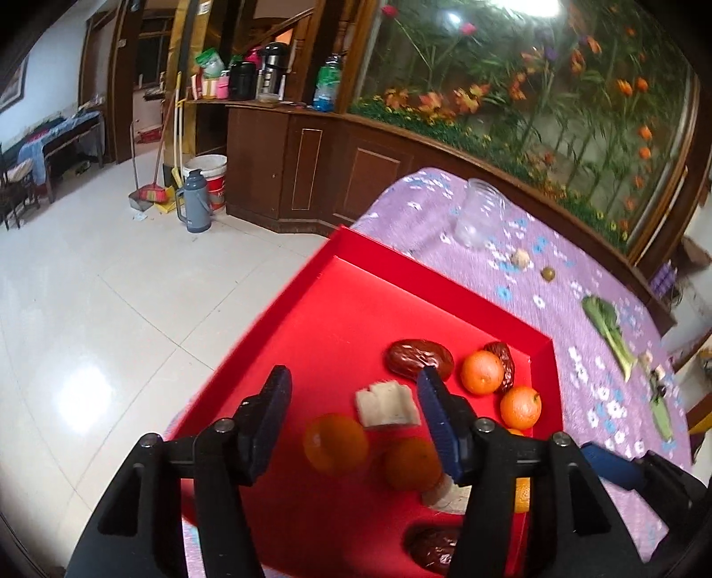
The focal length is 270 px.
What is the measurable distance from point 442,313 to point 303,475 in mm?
180

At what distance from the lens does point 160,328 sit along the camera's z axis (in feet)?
3.10

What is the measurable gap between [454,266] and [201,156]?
1.86 meters

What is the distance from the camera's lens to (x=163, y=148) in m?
1.42

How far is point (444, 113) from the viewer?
1.01 metres

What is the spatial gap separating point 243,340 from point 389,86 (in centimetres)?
140.6

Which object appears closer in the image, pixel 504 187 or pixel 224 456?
pixel 224 456

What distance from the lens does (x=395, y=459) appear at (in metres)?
0.13

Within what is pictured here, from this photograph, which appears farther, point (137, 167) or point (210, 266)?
point (137, 167)

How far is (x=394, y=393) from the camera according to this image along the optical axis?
142mm

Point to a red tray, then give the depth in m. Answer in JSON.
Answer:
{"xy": [337, 311], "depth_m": 0.209}

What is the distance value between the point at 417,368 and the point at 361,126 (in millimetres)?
1307

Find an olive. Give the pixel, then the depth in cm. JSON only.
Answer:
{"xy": [548, 274], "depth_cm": 36.8}

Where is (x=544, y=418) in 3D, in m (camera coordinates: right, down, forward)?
(0.161, 0.101, 0.176)

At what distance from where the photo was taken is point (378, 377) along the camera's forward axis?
0.594ft

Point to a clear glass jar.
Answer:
[479, 216]

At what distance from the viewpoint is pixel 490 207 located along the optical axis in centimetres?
31.9

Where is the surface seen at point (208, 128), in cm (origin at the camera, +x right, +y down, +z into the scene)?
(-100.7, -117.6, 140.5)

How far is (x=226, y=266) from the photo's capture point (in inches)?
49.98

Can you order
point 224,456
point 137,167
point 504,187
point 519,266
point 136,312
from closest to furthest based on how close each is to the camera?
point 224,456 → point 519,266 → point 136,312 → point 504,187 → point 137,167

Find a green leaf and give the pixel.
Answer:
(607, 327)
